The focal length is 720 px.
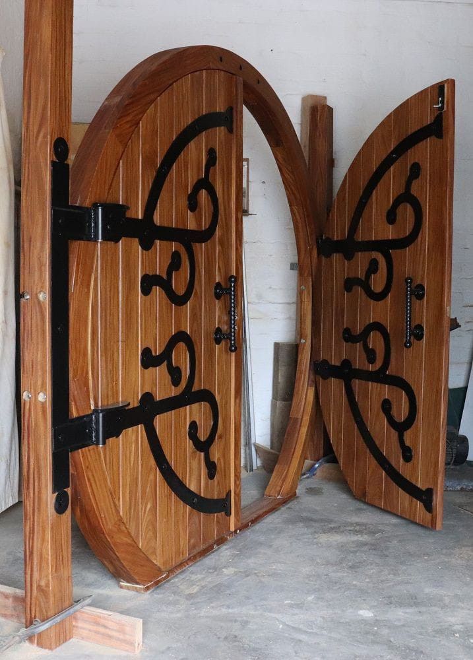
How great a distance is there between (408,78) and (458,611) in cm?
289

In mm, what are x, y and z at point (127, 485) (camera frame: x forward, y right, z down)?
(2191, -332, 474)

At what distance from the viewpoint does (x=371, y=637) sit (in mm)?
2061

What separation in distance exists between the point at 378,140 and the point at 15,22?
5.57 feet

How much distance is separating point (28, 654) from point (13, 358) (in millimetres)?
1083

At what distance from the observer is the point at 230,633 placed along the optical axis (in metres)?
2.08

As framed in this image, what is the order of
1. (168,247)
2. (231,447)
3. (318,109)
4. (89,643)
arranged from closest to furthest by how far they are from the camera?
1. (89,643)
2. (168,247)
3. (231,447)
4. (318,109)

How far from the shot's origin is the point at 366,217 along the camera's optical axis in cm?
319

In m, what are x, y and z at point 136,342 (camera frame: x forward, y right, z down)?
(2.22, -0.31, 0.04)

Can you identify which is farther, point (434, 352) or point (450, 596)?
point (434, 352)

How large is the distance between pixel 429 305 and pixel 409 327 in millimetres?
123

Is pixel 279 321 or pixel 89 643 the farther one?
pixel 279 321

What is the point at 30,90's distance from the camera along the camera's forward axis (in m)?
1.88

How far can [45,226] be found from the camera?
186cm

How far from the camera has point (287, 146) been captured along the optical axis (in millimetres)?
3256

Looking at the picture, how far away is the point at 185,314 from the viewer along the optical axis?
249cm

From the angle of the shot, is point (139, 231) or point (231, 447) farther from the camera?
point (231, 447)

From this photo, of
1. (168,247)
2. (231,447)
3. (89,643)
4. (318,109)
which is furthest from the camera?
(318,109)

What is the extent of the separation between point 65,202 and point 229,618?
4.31ft

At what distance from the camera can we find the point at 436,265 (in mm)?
2828

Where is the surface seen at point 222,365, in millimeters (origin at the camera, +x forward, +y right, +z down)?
(2758, -53, 138)

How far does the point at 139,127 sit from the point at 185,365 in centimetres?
82

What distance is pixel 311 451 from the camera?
384 cm
